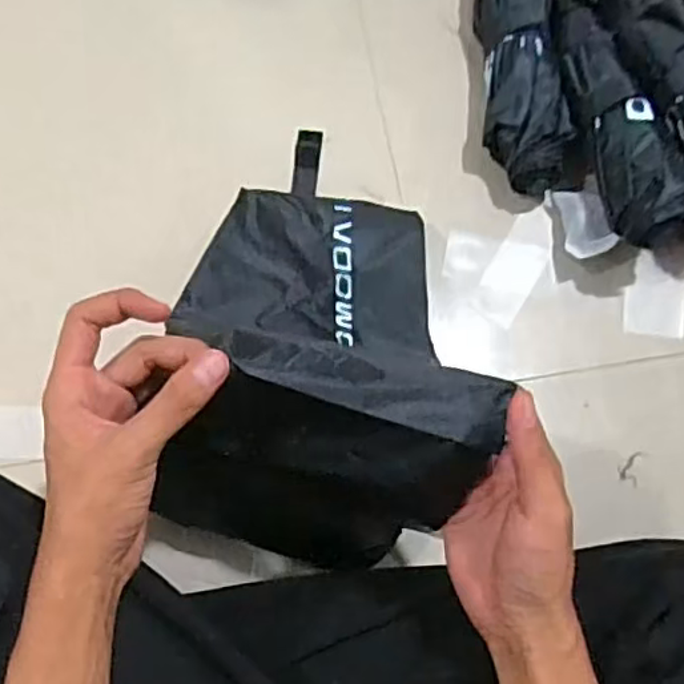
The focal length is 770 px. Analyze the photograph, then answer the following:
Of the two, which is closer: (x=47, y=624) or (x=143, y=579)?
(x=47, y=624)

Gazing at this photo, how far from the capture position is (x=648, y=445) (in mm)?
624

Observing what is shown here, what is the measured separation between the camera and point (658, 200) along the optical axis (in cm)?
58.9

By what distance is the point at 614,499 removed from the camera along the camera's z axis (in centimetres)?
61.1

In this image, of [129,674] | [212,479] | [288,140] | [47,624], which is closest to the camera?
[47,624]

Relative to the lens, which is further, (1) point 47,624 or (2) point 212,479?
(2) point 212,479

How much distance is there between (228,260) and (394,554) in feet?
0.813

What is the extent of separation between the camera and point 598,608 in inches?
17.54

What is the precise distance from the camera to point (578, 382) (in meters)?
0.632

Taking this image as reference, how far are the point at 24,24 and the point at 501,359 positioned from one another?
483mm

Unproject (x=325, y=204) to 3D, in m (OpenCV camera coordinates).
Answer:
(-0.014, -0.098, 0.613)

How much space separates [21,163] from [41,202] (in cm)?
3.9

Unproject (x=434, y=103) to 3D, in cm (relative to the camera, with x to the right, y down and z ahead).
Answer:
(7.3, -18.7, 69.0)

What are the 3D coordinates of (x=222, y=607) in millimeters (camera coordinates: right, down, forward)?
(-77, 172, 473)

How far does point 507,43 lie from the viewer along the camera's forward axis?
66.3 cm

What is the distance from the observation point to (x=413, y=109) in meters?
0.685

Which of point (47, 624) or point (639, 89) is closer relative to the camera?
point (47, 624)

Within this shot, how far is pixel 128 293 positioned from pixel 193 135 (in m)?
0.316

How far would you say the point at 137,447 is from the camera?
0.363 meters

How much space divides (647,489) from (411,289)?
0.797ft

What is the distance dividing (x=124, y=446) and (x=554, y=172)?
16.45 inches

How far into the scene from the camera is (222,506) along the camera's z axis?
53.7cm

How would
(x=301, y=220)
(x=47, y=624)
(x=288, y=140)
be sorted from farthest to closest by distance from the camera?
(x=288, y=140) → (x=301, y=220) → (x=47, y=624)
